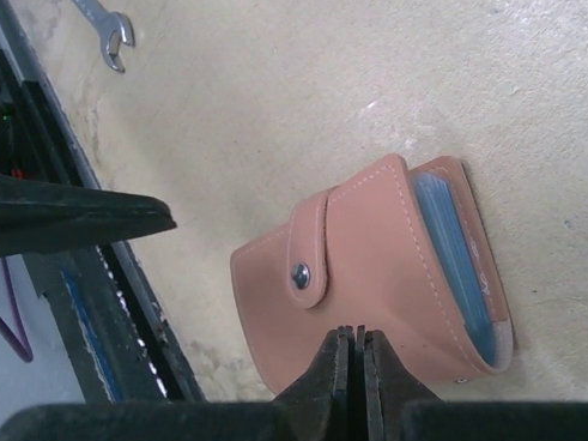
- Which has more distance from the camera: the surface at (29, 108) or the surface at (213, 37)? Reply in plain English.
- Between the surface at (213, 37) and the surface at (29, 108), the greater distance from the camera belongs to the surface at (29, 108).
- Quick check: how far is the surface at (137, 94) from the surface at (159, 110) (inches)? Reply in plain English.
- The distance from the surface at (137, 94) to the surface at (159, 110) is 1.2 in.
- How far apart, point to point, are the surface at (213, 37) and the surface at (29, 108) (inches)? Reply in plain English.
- The direct distance between the surface at (213, 37) and the surface at (29, 108) works out to 10.5 in.
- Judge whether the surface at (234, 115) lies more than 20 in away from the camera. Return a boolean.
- false
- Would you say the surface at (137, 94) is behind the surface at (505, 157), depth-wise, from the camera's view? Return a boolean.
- true
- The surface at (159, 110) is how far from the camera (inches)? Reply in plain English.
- The range from the camera to the surface at (159, 110) is 12.8 in.
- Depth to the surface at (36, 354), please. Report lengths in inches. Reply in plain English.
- The distance from the camera to the surface at (36, 354) is 20.2 in.
